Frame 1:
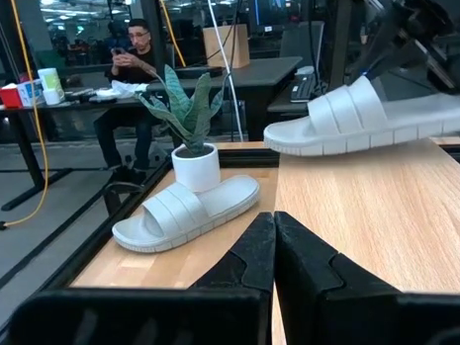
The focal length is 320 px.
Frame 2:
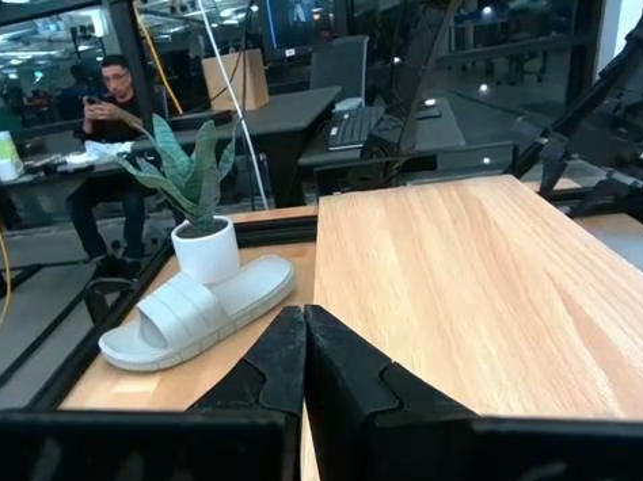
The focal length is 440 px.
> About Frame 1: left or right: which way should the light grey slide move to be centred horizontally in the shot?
Left.
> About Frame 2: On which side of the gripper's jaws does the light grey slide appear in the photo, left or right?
Left.
